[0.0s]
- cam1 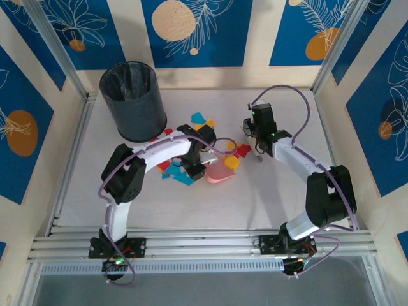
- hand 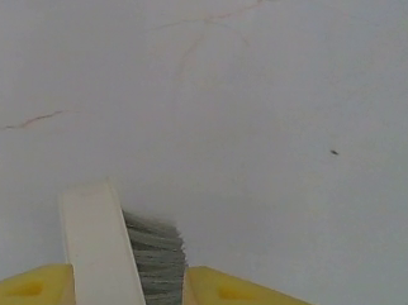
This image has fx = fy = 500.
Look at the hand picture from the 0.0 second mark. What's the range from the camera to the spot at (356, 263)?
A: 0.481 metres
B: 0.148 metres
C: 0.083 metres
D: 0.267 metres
D
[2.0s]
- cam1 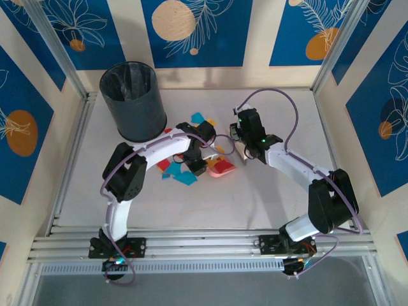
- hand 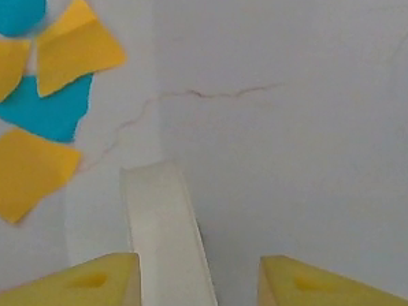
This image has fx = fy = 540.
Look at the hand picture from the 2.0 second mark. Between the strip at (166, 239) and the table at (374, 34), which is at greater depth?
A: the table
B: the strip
A
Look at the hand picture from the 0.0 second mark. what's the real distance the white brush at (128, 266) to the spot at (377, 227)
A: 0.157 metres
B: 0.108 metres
A
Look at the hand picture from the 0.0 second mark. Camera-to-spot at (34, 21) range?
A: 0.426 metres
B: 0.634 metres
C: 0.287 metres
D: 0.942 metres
C
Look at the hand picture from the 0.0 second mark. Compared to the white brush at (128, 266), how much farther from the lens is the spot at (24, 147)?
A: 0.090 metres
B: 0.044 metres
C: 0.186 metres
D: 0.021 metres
A
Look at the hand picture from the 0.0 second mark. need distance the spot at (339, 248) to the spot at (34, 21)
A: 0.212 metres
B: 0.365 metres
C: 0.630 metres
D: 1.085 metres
A
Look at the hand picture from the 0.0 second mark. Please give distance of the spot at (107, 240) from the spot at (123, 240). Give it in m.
0.006 metres
